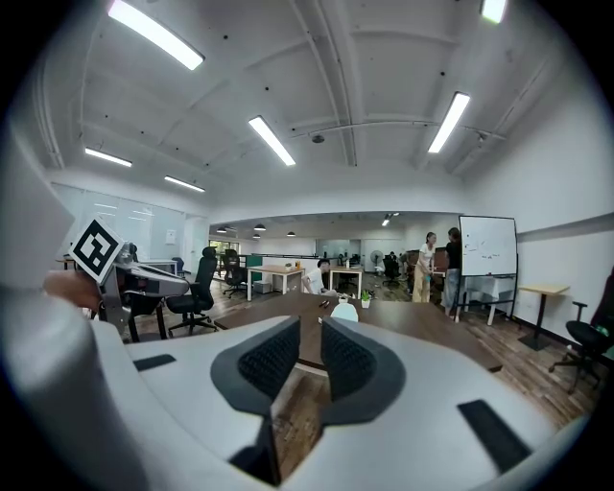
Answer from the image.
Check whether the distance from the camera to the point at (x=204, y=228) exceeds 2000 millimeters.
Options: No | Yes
Yes
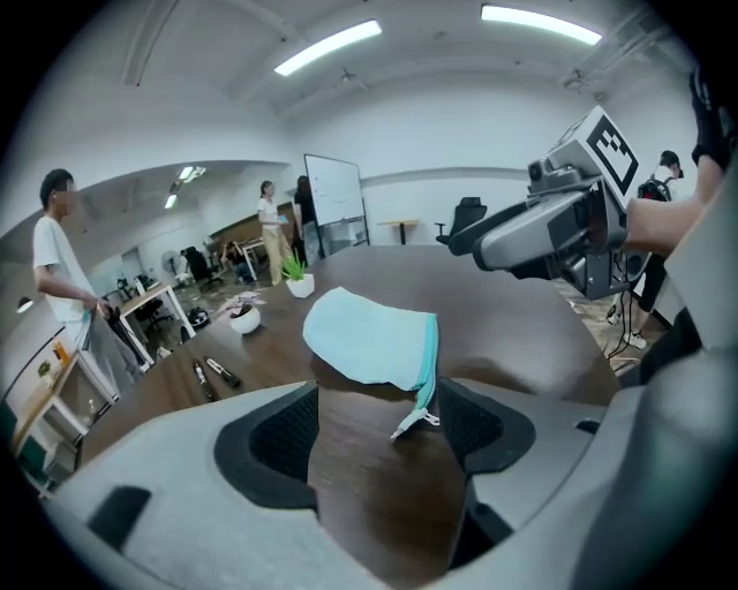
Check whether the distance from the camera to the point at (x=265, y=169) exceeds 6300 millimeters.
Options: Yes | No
No
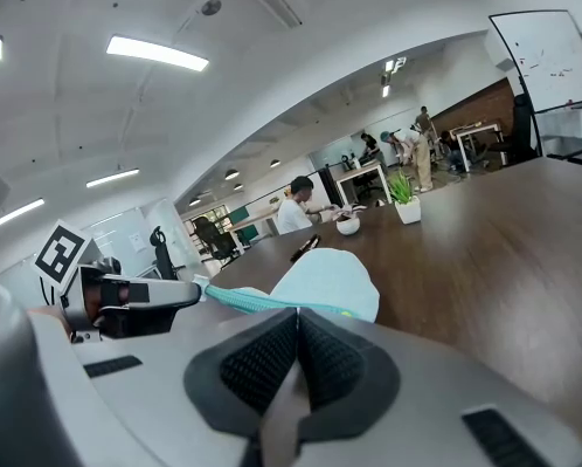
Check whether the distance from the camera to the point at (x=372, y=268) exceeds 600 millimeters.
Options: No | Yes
No
